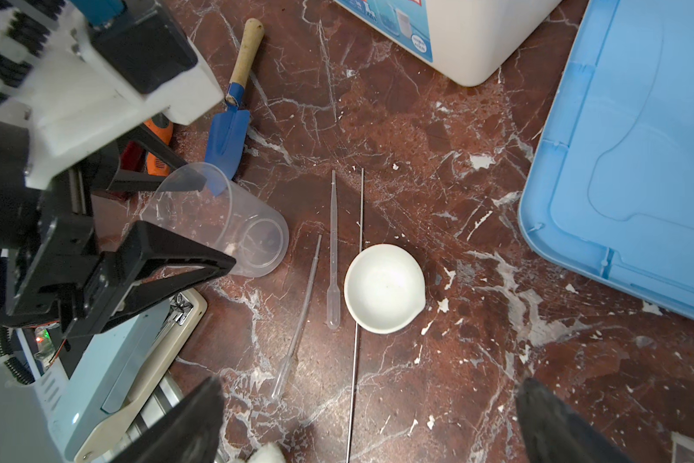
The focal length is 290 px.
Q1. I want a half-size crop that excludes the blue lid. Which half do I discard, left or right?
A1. Right

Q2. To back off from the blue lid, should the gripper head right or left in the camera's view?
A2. Left

